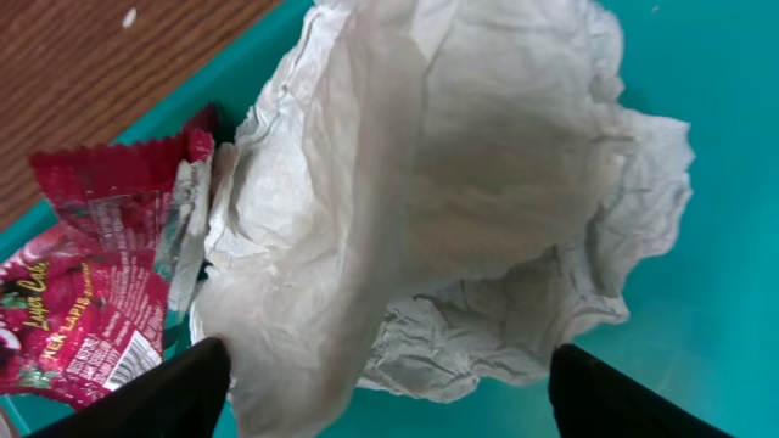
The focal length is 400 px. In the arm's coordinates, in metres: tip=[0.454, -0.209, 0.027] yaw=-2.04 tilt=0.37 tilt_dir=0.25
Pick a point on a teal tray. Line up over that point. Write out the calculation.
Teal tray: pixel (694, 347)
Spot straight below the gripper: (399, 336)
Gap right in the image ≈ 0.076 m
Gap up in the image ≈ 0.000 m
Image right, in the arm's axes = (cos(yaw), sin(yaw)) = (cos(-2.04), sin(-2.04)) = (-0.452, -0.892)
Image up, in the arm's axes = (-sin(yaw), cos(yaw)) = (0.892, -0.452)
Move = gap right × image right + gap up × image up = 0.076 × (-0.452, -0.892) + 0.000 × (0.892, -0.452) = (-0.034, -0.068) m
Goal = tip + move = (0.454, -0.209) + (-0.034, -0.068) = (0.420, -0.277) m
Length of the move = √((-0.034)² + (-0.068)²) = 0.076 m
Lined up already (within 0.02 m)? 0.076 ≥ 0.02, so no
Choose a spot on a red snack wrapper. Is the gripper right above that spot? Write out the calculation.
Red snack wrapper: pixel (88, 278)
Spot straight below the gripper: (399, 336)
Gap right in the image ≈ -0.098 m
Gap up in the image ≈ 0.008 m
Image right, in the arm's axes = (cos(yaw), sin(yaw)) = (cos(-2.04), sin(-2.04)) = (-0.452, -0.892)
Image up, in the arm's axes = (-sin(yaw), cos(yaw)) = (0.892, -0.452)
Move = gap right × image right + gap up × image up = -0.098 × (-0.452, -0.892) + 0.008 × (0.892, -0.452) = (0.051, 0.084) m
Goal = tip + move = (0.454, -0.209) + (0.051, 0.084) = (0.505, -0.125) m
Length of the move = √(0.051² + 0.084²) = 0.098 m
Lined up (within 0.02 m)? 0.098 ≥ 0.02, so no
